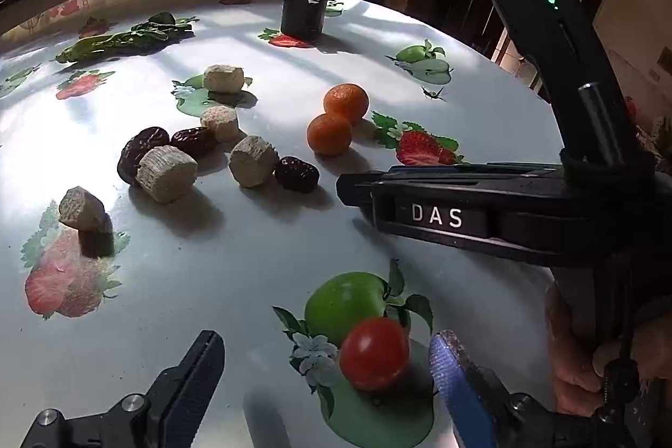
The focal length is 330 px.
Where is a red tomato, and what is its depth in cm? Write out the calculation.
Position in the image: (374, 350)
Edges: (350, 384), (398, 323)
Span in the image = sqrt((398 - 350)^2 + (384 - 323)^2) = 78 px
Physical span ≈ 3.1 cm
Distance from the camera = focal length * physical span / span in the image = 330 * 3.1 / 78 = 13.1 cm
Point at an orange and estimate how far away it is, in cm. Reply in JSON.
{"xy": [348, 100], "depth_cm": 23.1}
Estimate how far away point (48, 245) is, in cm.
14.6
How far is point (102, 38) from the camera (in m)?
0.29
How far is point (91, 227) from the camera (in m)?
0.15
